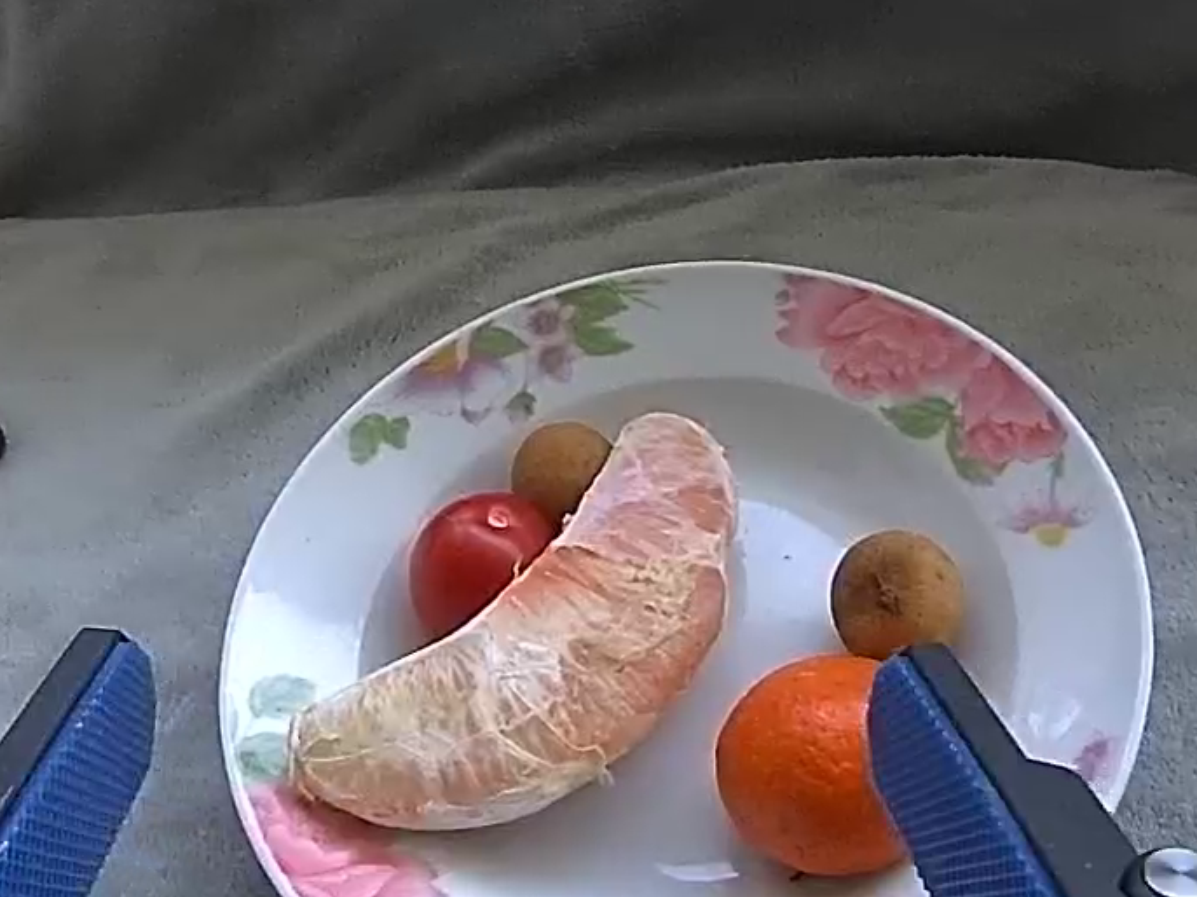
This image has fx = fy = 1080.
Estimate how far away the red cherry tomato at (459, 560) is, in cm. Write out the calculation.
Real size ≈ 3.1 cm
Endpoints: (414, 606), (520, 500)
Apparent size = √((520 − 414)² + (606 − 500)²) = 150 px
Distance from the camera = focal length × real size ÷ apparent size = 1080 × 3.1 ÷ 150 = 22.3 cm
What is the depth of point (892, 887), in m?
0.159
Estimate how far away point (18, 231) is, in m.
0.404
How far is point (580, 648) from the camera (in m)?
0.191
